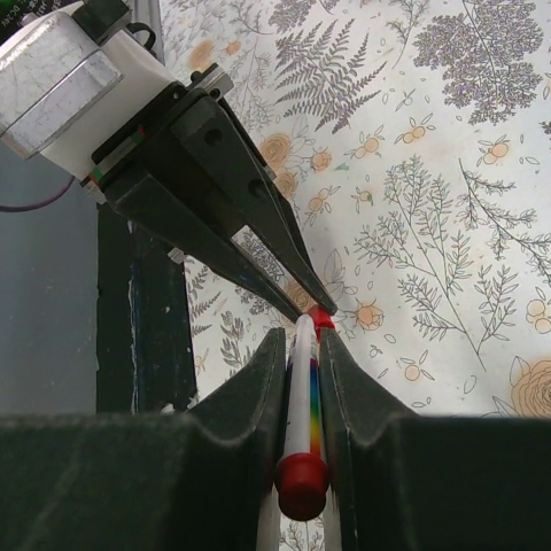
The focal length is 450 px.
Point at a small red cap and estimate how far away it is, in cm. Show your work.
Location: (302, 473)
Opposite edges: (301, 454), (301, 520)
Apparent span = 520 - 454 = 66 px
Real span ≈ 1.1 cm
Distance = focal length · real span / apparent span = 450 · 1.1 / 66 = 7.5 cm
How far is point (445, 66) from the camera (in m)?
0.33
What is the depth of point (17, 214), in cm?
65.1
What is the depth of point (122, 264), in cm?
46.3
